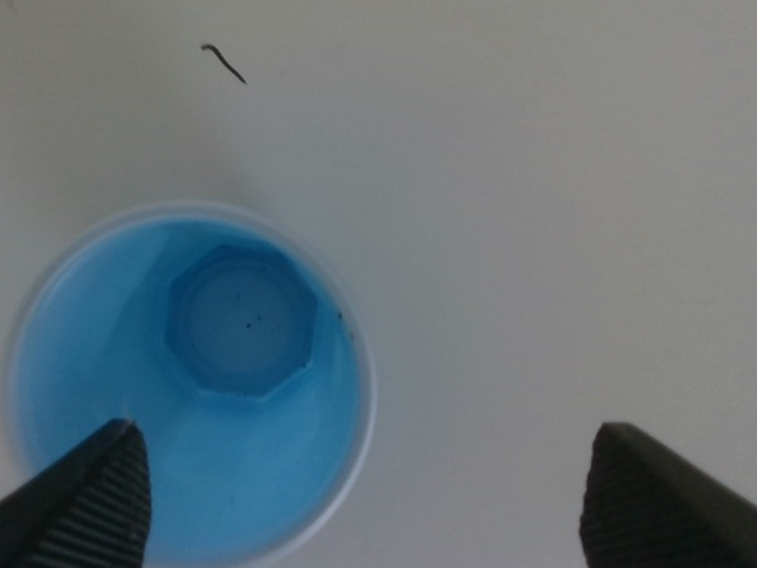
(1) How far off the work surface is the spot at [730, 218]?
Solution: 0.0 cm
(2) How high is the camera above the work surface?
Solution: 21.8 cm
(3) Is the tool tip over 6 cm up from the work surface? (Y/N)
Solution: Y
